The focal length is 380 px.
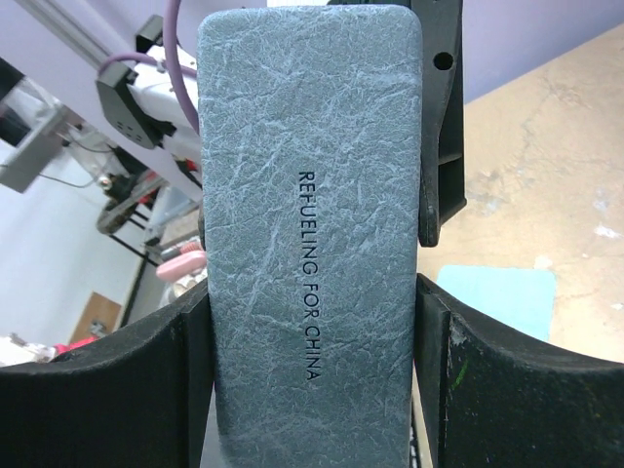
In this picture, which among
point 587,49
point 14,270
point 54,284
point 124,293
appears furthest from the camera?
point 124,293

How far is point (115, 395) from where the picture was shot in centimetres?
6.6

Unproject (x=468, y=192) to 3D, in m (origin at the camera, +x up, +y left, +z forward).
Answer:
(0.068, -0.218, 0.556)

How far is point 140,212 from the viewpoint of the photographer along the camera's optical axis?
2.117 metres

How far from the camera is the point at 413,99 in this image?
0.102 m

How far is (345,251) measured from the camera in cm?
10.7

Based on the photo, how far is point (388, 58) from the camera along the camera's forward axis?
100mm

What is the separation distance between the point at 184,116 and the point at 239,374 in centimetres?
30.9

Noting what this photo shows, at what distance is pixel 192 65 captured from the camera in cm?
35.6

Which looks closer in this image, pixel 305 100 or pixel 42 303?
pixel 305 100

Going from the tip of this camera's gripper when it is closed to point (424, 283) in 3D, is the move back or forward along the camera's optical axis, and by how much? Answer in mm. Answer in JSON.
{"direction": "back", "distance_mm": 21}

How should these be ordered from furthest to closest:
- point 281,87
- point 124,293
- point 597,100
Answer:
point 124,293 > point 597,100 > point 281,87

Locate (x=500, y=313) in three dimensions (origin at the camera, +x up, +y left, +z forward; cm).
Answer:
(-8.5, -20.9, 43.7)

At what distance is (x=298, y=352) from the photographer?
11.5 centimetres

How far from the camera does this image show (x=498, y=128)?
1.920 ft

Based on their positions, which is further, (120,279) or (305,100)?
(120,279)

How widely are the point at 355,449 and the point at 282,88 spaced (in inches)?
4.34

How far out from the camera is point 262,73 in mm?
100

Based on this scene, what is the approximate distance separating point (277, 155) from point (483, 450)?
84 mm

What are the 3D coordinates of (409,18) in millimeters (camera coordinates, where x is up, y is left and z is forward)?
(57, -24, 98)

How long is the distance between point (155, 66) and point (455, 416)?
0.375 m

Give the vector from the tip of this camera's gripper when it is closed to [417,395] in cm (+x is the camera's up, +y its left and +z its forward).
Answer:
(-16.6, -11.6, 29.3)

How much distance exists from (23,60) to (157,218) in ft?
1.982

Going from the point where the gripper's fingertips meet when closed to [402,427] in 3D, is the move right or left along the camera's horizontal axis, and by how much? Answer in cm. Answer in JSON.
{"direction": "right", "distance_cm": 2.7}

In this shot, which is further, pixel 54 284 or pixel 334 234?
pixel 54 284

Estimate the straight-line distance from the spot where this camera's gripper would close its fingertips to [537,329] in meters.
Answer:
0.356

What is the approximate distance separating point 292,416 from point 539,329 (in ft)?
1.238
